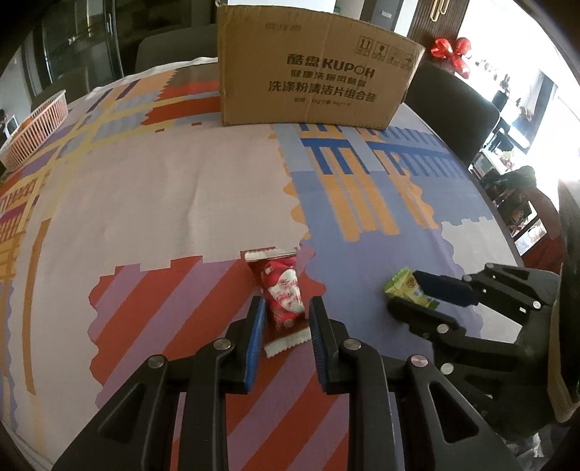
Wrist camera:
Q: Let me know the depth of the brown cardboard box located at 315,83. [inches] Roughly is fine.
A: Depth: 8 inches.
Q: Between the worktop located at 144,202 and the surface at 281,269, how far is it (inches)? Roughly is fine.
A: Roughly 5 inches in a straight line.
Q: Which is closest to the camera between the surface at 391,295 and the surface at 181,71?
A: The closer one is the surface at 391,295.
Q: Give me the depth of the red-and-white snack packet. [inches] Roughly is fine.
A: About 5 inches.
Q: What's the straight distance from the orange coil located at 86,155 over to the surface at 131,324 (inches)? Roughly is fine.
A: There isn't an orange coil in this view.
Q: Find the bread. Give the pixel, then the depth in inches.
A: No bread in view, so I can't say.
